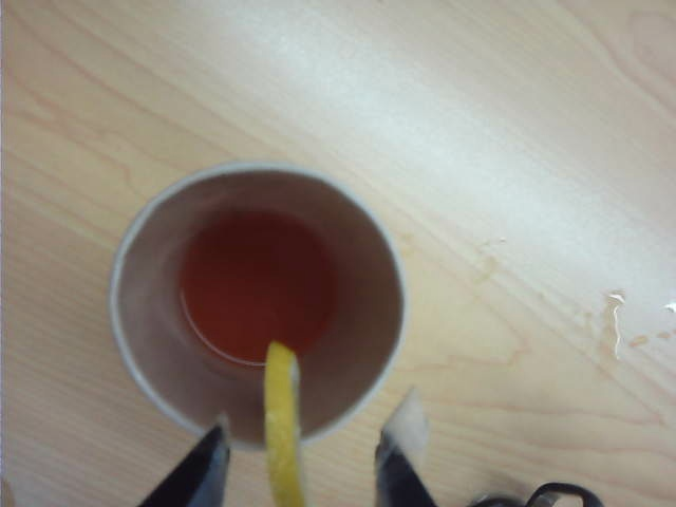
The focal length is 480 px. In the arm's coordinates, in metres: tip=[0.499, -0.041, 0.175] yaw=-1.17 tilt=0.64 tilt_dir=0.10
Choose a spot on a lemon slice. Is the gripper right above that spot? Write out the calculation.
Lemon slice: pixel (282, 430)
Going straight down, the gripper lands at: (294, 434)
Gap right in the picture ≈ -0.002 m
Gap up in the picture ≈ 0.001 m
Picture right, in the arm's axes = (cos(yaw), sin(yaw)) = (cos(-1.17), sin(-1.17)) = (0.390, -0.921)
Picture up, in the arm's axes = (-sin(yaw), cos(yaw)) = (0.921, 0.390)
Move = gap right × picture right + gap up × picture up = -0.002 × (0.390, -0.921) + 0.001 × (0.921, 0.390) = (0.000, 0.002) m
New position = tip + move = (0.499, -0.041) + (0.000, 0.002) = (0.499, -0.039) m
Distance to move = √(0.000² + 0.002²) = 0.002 m
Lined up (within 0.02 m)? 0.002 < 0.02, so yes
